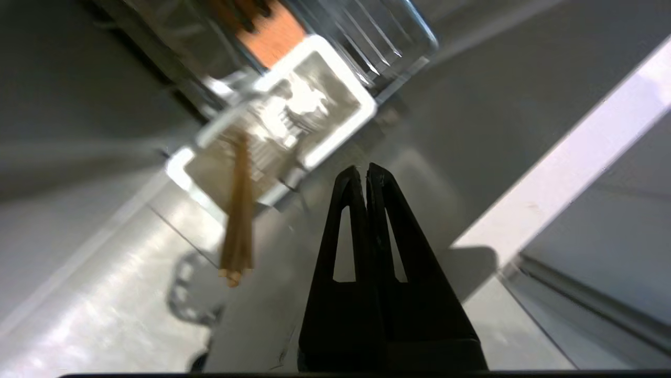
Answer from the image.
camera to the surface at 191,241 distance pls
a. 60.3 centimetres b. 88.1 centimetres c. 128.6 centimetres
b

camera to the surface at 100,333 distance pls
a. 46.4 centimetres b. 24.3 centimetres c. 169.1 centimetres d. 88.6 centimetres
d

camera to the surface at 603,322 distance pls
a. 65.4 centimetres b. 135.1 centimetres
a

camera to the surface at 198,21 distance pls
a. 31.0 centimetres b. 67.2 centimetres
a

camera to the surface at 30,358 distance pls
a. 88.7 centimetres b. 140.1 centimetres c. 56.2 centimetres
a

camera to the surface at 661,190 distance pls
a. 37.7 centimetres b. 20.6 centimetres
a

